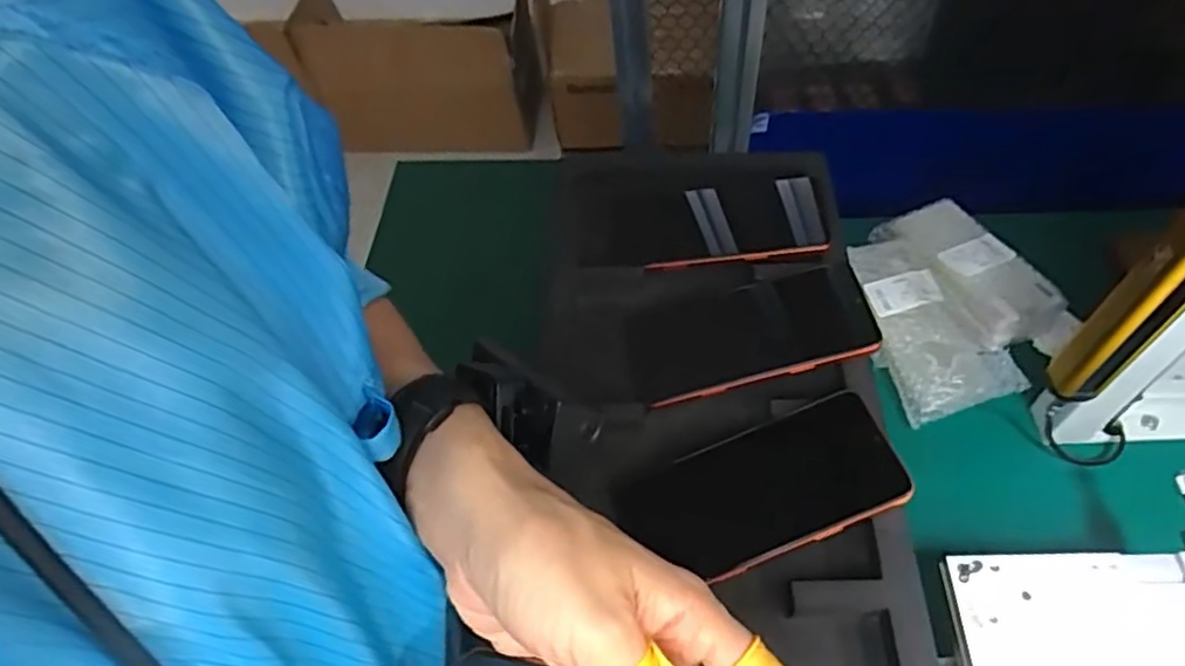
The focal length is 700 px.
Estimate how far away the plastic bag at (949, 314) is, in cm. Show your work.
Opposite edges: (924, 206), (1000, 398)
Physical size ≈ 20.5 cm
Size in pixels = √((1000 - 924)² + (398 - 206)²) = 206 px
Depth = focal length × physical size / size in pixels = 700 × 20.5 / 206 = 69.7 cm
